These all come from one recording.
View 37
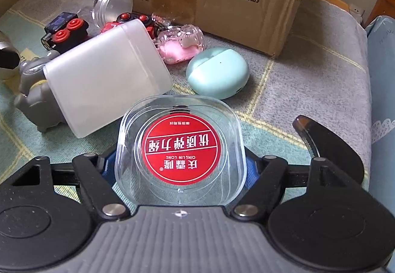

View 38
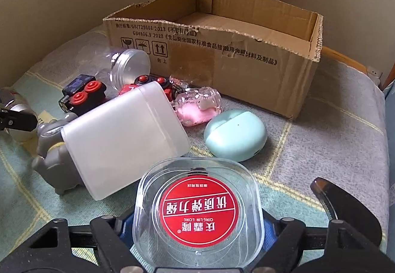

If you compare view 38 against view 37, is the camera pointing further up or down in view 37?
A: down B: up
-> A
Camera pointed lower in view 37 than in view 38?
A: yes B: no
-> A
